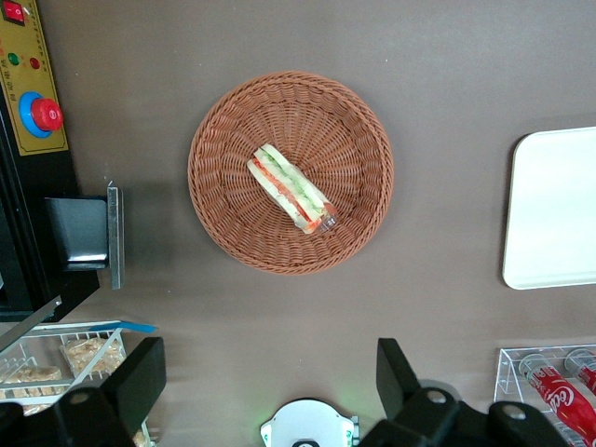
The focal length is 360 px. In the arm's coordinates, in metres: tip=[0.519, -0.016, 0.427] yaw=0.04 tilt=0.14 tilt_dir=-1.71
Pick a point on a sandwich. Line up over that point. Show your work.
Sandwich: at (291, 189)
Where the gripper would land: (295, 194)
Gap right in the picture ≈ -0.007 m
Gap up in the picture ≈ 0.005 m
Picture right, in the arm's axes = (cos(yaw), sin(yaw)) = (cos(0.04), sin(0.04)) = (0.999, 0.040)
Picture up, in the arm's axes = (-sin(yaw), cos(yaw)) = (-0.040, 0.999)
Move = gap right · picture right + gap up · picture up = -0.007 · (0.999, 0.040) + 0.005 · (-0.040, 0.999) = (-0.007, 0.005) m
Goal = tip + move = (0.519, -0.016) + (-0.007, 0.005) = (0.512, -0.011) m
Length of the move = √((-0.007)² + 0.005²) = 0.009 m
Lined up before moving (within 0.02 m)? 0.009 < 0.02, so yes
